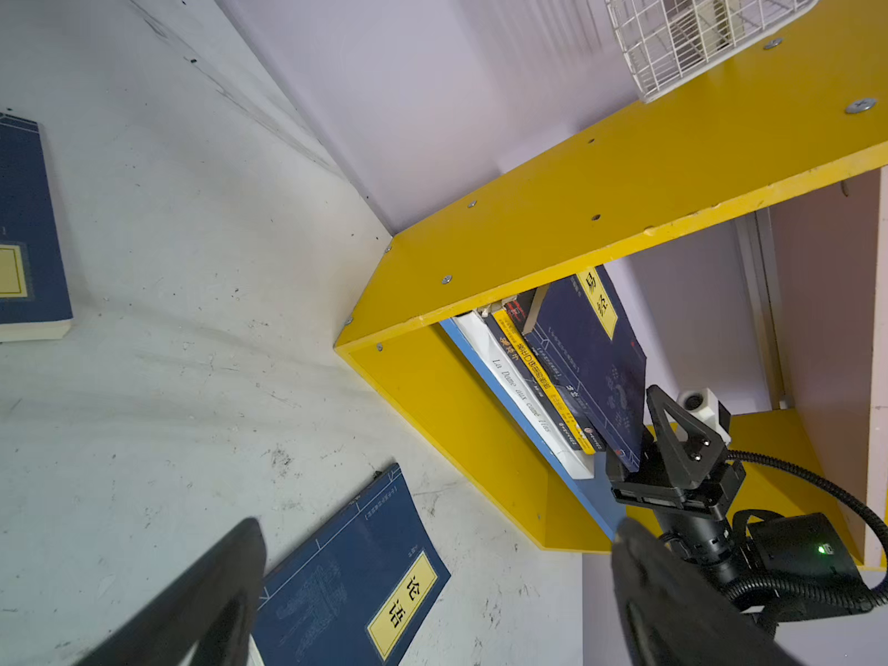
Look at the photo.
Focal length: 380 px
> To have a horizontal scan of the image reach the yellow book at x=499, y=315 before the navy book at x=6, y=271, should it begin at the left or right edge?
Right.
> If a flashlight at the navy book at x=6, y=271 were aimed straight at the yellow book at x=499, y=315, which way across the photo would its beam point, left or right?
Right.
